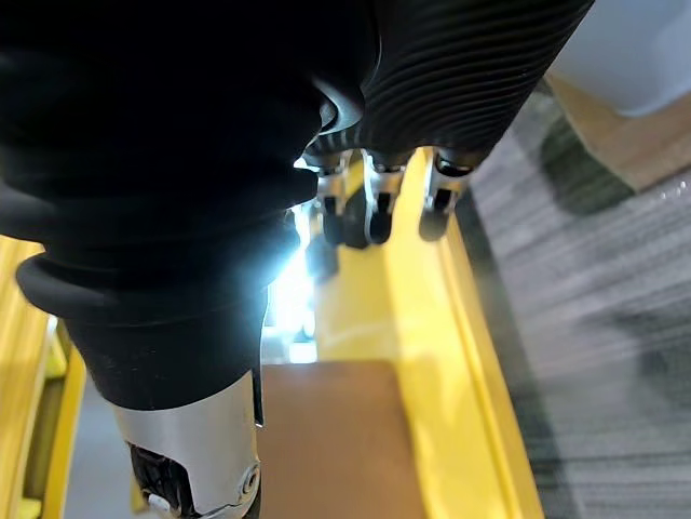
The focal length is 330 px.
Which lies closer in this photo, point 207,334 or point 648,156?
point 207,334

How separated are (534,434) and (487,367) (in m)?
0.15

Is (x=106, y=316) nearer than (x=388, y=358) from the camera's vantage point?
Yes

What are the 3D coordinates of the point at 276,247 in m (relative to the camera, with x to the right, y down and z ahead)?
(-0.012, -0.005, 0.064)

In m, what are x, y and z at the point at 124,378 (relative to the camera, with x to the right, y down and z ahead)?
(-0.040, 0.020, 0.062)

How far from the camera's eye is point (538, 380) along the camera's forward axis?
22.14 inches

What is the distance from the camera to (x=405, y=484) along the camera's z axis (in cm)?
52.8

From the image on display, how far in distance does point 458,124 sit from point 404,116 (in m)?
0.02

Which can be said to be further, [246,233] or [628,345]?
[628,345]

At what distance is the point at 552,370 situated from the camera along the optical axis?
547mm

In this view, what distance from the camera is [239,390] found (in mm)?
74

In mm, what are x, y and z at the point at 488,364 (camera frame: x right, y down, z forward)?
(245, 151, 536)

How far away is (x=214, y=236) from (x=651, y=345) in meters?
0.61

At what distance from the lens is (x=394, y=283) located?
596mm

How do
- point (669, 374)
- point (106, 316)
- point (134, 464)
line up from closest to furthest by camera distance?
point (106, 316) → point (134, 464) → point (669, 374)

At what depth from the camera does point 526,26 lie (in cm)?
6.4

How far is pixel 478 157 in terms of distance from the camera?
0.352 feet

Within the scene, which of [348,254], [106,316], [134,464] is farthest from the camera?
[348,254]

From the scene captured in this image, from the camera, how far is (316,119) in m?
0.06

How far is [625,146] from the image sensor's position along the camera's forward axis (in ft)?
1.44

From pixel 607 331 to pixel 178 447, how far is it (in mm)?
609

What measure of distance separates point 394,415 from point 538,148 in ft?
1.79

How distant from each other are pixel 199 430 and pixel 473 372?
1.663ft
